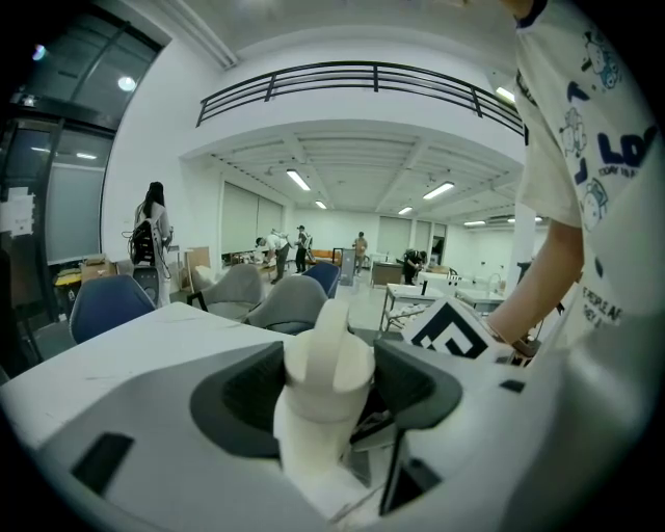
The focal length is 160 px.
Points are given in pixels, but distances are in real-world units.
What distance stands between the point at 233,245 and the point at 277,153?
2526 mm

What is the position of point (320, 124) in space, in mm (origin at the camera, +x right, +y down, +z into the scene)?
(-109, -1658, 1457)

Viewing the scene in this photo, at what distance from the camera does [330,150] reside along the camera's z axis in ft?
7.96

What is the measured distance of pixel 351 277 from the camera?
172.76 inches

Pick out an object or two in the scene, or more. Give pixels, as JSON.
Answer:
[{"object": "cream plastic drink container", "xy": [324, 386]}]

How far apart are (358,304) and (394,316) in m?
1.70

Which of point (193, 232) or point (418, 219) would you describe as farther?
point (418, 219)

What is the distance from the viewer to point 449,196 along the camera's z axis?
3.73m

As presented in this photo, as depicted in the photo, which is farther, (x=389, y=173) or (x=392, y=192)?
(x=392, y=192)

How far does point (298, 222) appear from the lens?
5.68m

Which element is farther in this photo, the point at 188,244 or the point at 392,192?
the point at 392,192

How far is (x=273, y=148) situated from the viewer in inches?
92.36

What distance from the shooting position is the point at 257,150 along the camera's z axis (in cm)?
238.3

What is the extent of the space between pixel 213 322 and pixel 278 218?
5.97 meters

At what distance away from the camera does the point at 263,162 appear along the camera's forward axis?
292.1 cm

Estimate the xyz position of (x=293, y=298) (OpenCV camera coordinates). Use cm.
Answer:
(-20.5, 18.8, 85.8)

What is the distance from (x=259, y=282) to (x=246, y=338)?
2.276ft

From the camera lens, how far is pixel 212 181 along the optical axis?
2625 millimetres
